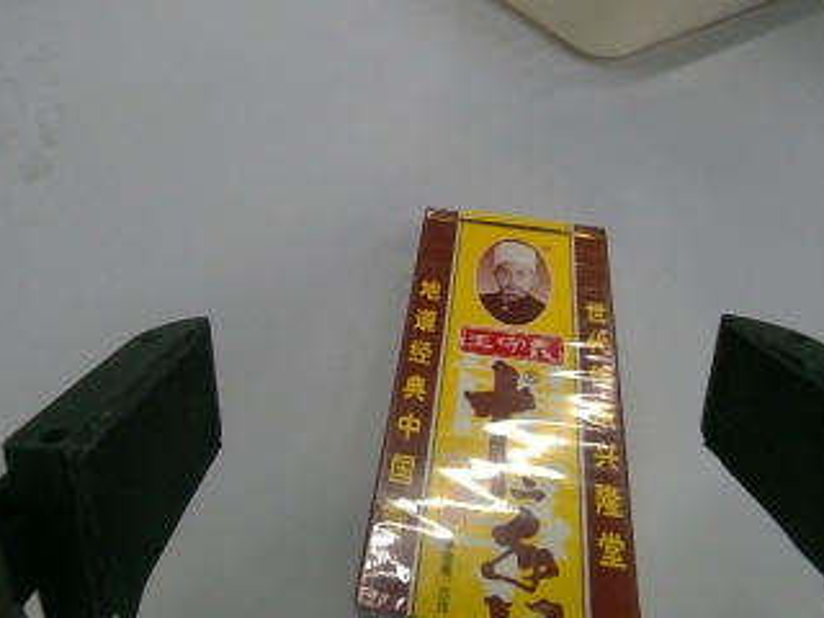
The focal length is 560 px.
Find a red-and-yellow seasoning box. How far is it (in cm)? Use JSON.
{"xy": [500, 539], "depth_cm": 12.1}
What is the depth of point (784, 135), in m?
0.249
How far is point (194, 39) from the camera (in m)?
0.288
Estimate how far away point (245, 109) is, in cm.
25.2
